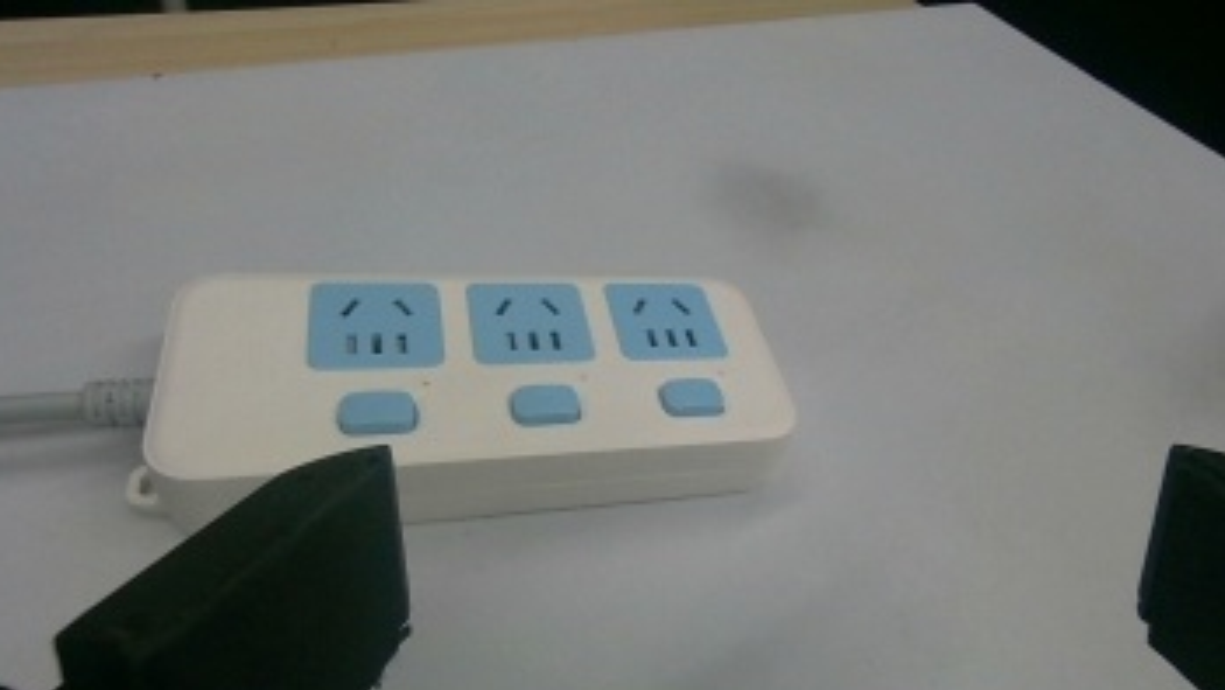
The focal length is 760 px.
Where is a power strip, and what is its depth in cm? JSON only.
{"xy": [565, 394], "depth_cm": 20.7}
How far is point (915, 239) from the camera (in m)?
0.365
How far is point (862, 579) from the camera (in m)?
0.234
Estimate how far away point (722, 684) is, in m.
0.202
